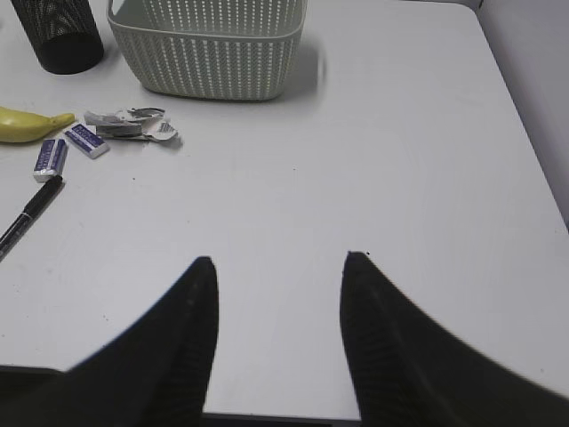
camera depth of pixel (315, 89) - 52.7 cm
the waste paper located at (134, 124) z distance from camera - 45.0 cm
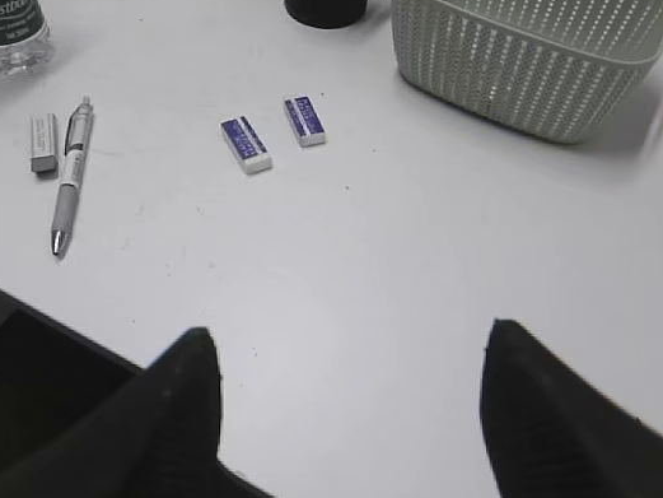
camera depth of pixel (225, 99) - 49.9 cm
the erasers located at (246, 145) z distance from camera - 45.4 cm
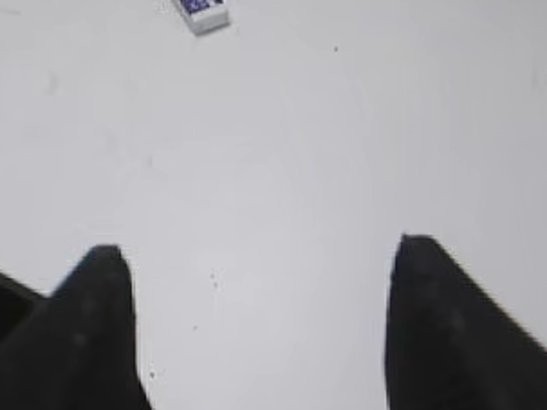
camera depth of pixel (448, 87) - 42.8 cm
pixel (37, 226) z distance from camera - 38.9 cm
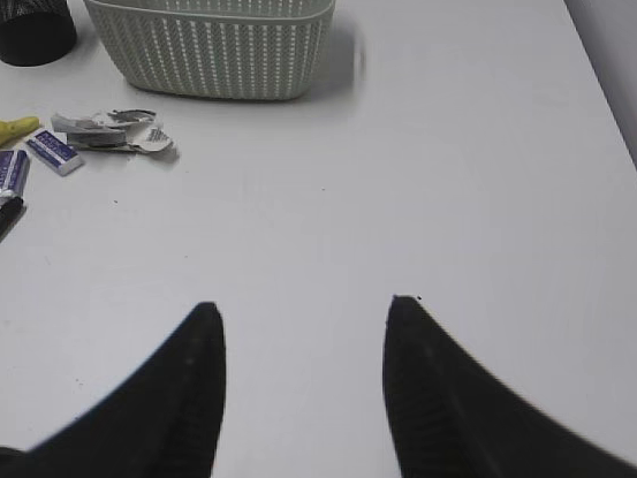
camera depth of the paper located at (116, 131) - 44.6 cm
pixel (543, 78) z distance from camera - 53.7 cm
